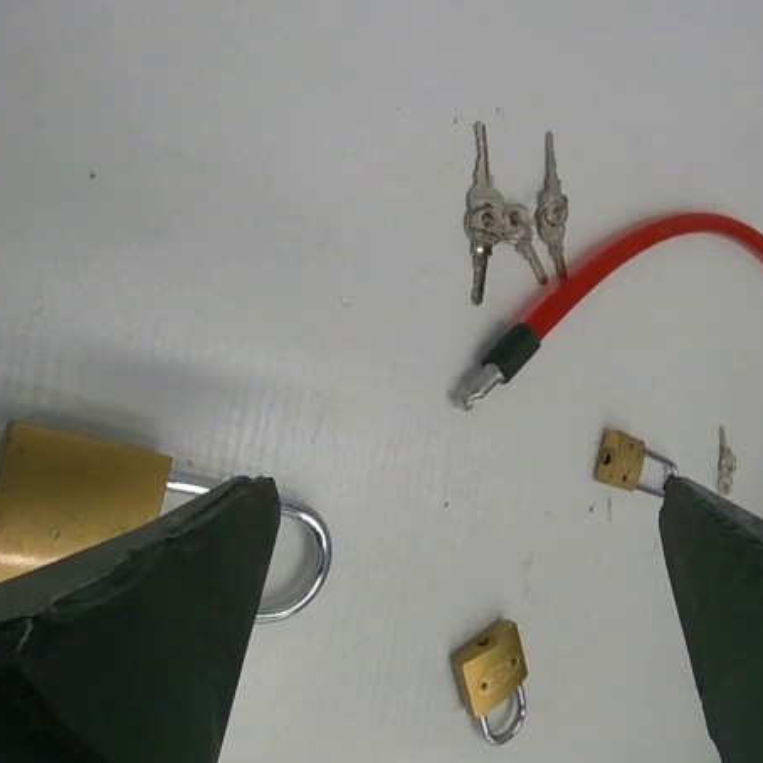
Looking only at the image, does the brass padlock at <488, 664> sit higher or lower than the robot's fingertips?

lower

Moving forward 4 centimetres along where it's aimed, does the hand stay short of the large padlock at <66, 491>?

no

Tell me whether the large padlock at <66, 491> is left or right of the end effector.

left

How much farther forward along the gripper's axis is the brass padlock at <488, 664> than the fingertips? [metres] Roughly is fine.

0.02 metres

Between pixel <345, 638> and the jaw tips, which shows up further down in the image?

pixel <345, 638>

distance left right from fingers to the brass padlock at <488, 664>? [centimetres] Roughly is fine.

right 1 centimetre

